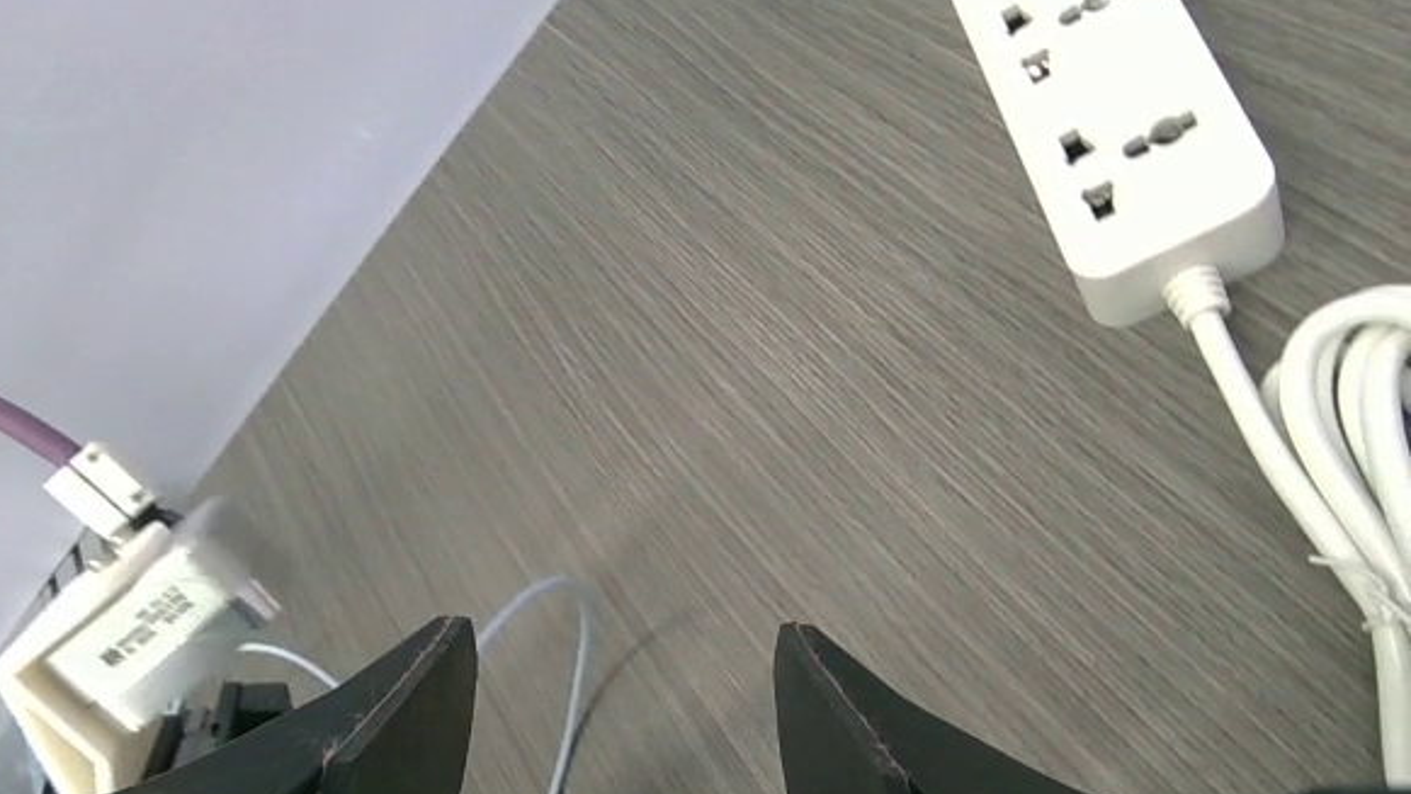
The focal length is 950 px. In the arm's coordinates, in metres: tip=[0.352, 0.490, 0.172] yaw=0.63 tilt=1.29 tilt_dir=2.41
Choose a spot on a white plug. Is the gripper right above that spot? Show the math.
White plug: pixel (1149, 168)
Spot straight below the gripper: (926, 751)
Error right in the image ≈ 0.083 m
Error up in the image ≈ 0.135 m
Image right, in the arm's axes = (cos(yaw), sin(yaw)) = (cos(0.63), sin(0.63)) = (0.808, 0.589)
Image up, in the arm's axes = (-sin(yaw), cos(yaw)) = (-0.589, 0.808)
Move = error right · image right + error up · image up = 0.083 · (0.808, 0.589) + 0.135 · (-0.589, 0.808) = (-0.012, 0.158) m
Goal = tip + move = (0.352, 0.490) + (-0.012, 0.158) = (0.340, 0.648) m
Length of the move = √((-0.012)² + 0.158²) = 0.158 m
Lined up (within 0.02 m)? 0.158 ≥ 0.02, so no
